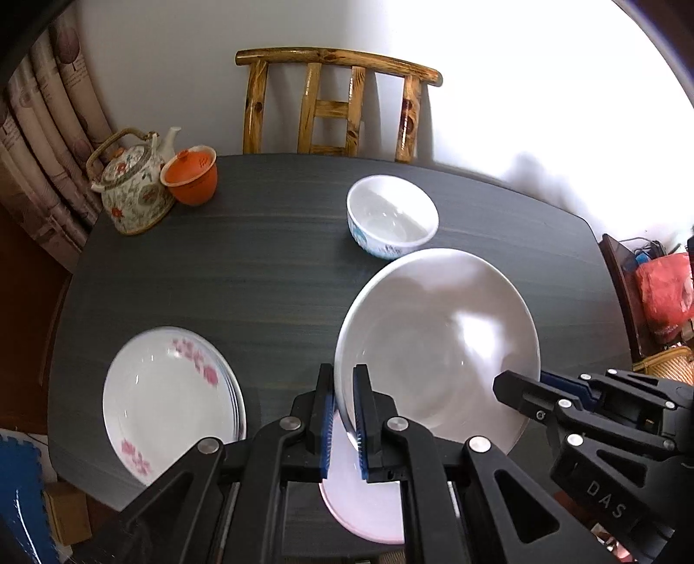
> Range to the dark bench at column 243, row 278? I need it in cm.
31.3
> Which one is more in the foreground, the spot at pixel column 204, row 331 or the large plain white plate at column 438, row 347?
large plain white plate at column 438, row 347
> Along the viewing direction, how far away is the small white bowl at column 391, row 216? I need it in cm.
35.5
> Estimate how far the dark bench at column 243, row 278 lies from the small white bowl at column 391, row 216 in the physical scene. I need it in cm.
21.5
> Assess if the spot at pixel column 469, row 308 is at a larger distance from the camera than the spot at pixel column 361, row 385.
Yes
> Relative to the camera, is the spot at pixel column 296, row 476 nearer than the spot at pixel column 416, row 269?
Yes
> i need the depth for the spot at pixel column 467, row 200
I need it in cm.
42.1
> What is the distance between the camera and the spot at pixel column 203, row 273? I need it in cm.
31.0
